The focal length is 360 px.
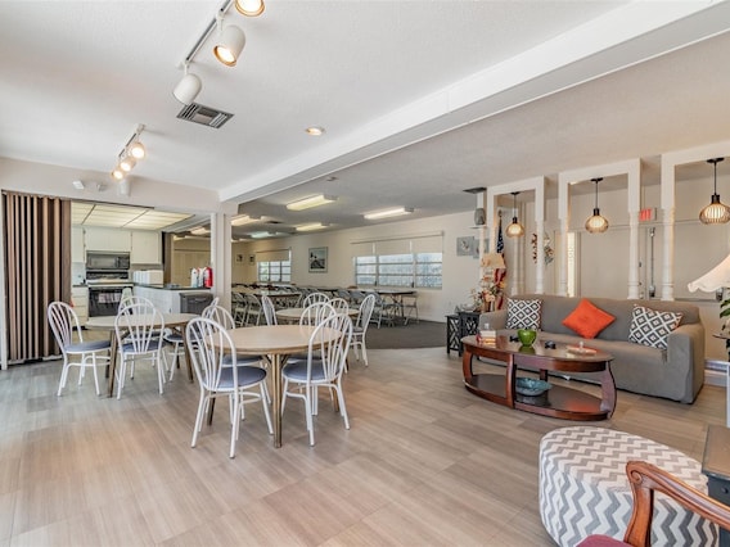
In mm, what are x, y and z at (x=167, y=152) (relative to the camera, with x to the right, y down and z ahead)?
(-2346, -1444, 4259)

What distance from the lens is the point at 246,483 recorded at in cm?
211

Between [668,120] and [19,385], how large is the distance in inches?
275

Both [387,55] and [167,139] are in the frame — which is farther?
[167,139]

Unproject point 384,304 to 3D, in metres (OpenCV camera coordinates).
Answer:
(0.50, 0.80, 9.19)

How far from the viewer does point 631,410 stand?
3317 millimetres

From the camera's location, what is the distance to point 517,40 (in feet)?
7.15

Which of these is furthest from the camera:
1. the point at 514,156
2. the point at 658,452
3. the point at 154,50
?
the point at 514,156

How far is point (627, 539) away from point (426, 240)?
8.17m

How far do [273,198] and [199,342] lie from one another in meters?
4.43

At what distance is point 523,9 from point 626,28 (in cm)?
54

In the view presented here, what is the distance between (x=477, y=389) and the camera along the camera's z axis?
3617mm

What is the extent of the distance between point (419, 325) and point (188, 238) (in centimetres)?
784

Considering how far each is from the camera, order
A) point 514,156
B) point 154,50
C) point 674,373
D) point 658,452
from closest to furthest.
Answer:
1. point 658,452
2. point 154,50
3. point 674,373
4. point 514,156

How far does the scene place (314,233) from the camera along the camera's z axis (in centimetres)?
1227

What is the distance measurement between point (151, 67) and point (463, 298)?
7.24 meters

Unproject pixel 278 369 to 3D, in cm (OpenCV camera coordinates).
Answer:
(-62, 69, 259)

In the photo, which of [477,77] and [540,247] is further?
[540,247]

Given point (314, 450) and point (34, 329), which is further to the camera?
point (34, 329)

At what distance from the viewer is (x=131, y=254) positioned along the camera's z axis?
914 cm

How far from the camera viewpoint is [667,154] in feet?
14.0

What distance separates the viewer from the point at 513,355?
336 cm

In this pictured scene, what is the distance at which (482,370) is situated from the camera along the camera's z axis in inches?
182
